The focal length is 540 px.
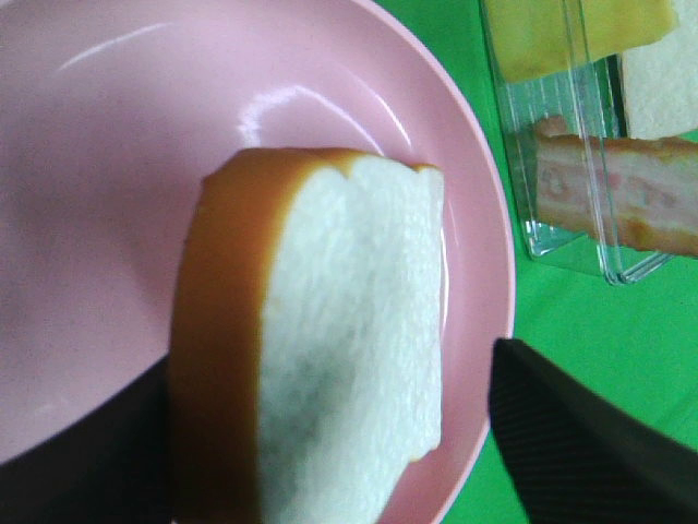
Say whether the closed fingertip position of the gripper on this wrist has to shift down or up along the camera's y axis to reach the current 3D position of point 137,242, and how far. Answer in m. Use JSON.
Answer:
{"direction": "up", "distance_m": 0.030}

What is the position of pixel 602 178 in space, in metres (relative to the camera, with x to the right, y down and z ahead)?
(0.102, -0.024, 0.215)

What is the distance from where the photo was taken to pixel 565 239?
0.817ft

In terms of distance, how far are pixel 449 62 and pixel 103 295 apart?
0.167m

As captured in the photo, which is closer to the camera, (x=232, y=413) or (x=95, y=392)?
(x=232, y=413)

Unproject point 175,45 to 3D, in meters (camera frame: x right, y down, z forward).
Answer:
(-0.051, -0.057, 0.160)

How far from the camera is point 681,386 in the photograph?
0.350 meters

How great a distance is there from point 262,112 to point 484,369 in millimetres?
130

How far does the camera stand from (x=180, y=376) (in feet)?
0.266

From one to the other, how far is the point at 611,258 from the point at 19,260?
0.212 m

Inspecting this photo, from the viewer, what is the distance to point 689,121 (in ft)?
0.908

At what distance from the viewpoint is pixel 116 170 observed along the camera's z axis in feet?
0.520

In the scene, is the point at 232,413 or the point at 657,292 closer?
the point at 232,413

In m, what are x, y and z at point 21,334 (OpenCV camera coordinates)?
(-0.087, 0.026, 0.146)

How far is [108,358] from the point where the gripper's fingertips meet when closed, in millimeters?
80

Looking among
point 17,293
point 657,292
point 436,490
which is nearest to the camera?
point 17,293

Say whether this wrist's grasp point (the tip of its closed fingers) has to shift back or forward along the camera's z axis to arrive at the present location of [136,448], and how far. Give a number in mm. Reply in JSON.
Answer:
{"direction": "back", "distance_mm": 37}

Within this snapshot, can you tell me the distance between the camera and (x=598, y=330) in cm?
30.0

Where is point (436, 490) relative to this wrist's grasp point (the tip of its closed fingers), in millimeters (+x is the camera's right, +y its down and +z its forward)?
(34, 62, 81)

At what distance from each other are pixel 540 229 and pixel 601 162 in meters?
0.052

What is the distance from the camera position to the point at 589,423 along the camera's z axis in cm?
8.3

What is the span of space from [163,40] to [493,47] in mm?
151

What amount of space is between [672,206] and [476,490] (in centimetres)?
15.2

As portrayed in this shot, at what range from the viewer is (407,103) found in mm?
197

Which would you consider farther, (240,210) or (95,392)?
(95,392)

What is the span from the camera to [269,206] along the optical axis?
8.3cm

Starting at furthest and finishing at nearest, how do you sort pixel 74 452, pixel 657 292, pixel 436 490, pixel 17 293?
pixel 657 292, pixel 436 490, pixel 17 293, pixel 74 452
